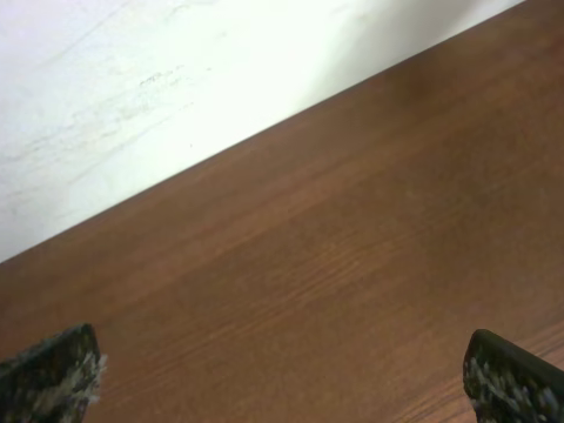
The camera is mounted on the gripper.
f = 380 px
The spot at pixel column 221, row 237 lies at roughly 47 centimetres from the camera.
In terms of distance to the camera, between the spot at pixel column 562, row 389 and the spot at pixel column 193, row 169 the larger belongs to the spot at pixel column 193, row 169.
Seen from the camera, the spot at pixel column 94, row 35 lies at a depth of 36 centimetres.
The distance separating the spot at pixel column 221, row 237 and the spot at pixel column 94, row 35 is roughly 25 centimetres.
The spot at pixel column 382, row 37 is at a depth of 51 centimetres.
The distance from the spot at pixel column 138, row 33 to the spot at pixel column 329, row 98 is 28 centimetres.
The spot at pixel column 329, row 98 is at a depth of 56 centimetres.
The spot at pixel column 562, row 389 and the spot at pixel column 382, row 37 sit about 53 centimetres from each other.
